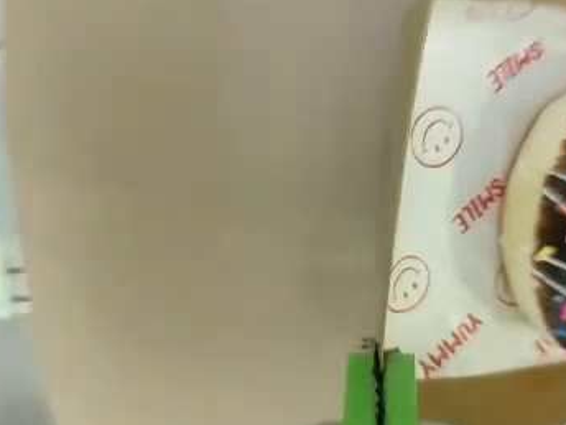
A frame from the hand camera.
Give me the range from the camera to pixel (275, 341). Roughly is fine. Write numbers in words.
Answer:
thirty-five centimetres
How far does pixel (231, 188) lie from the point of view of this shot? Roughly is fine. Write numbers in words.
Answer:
thirty-two centimetres
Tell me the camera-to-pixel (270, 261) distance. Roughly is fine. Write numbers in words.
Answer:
thirty-three centimetres
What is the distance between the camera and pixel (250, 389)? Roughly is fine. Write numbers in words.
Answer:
thirty-six centimetres
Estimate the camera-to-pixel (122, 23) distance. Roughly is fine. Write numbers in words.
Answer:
thirty centimetres
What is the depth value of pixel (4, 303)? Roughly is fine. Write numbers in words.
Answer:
fifty-three centimetres
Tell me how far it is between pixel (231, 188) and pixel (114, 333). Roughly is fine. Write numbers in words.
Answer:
thirteen centimetres
